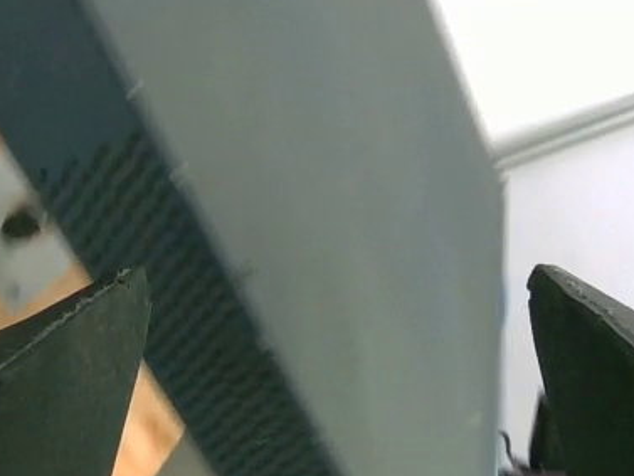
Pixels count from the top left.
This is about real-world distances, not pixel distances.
est. distance pixel (51,219) to pixel (64,73) - 4.1 centimetres
range to pixel (51,219) - 17.1 centimetres
camera depth of pixel (438,412) - 27.1 centimetres
camera range to pixel (401,470) - 22.3 centimetres
pixel (153,438)–pixel (59,423) distance - 45.7 centimetres
